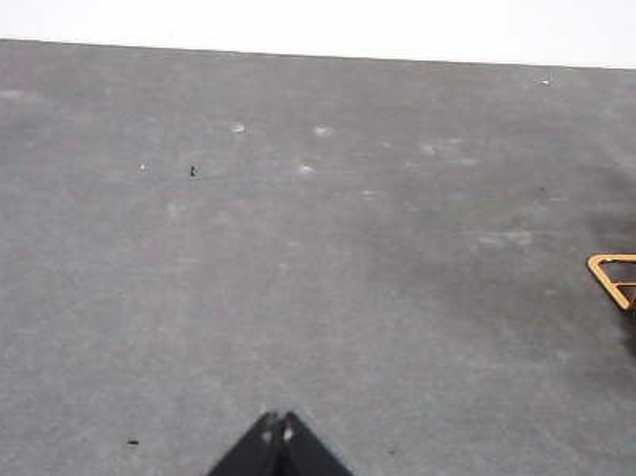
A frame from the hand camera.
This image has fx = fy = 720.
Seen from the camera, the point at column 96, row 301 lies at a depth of 348 mm.
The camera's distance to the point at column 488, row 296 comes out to 380 mm.
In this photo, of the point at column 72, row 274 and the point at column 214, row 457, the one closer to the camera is the point at column 214, row 457.
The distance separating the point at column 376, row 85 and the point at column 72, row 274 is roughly 372 mm.
